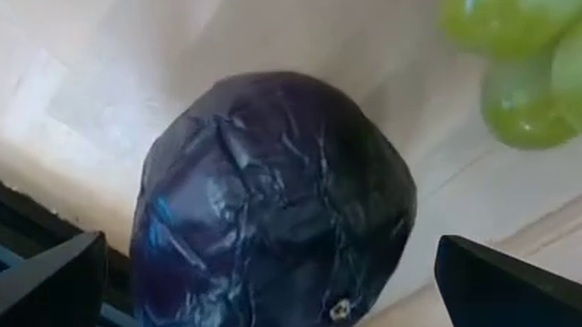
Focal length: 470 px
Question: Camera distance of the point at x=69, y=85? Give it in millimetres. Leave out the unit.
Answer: 118

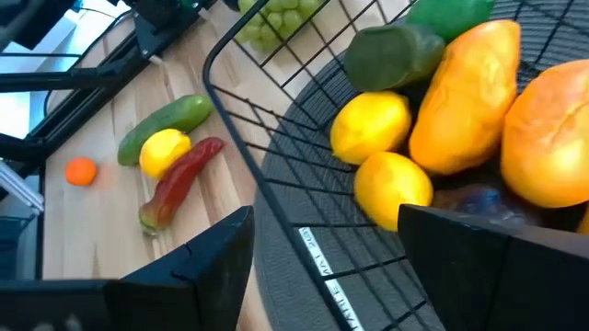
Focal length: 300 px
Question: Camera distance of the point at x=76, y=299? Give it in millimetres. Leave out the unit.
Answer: 34

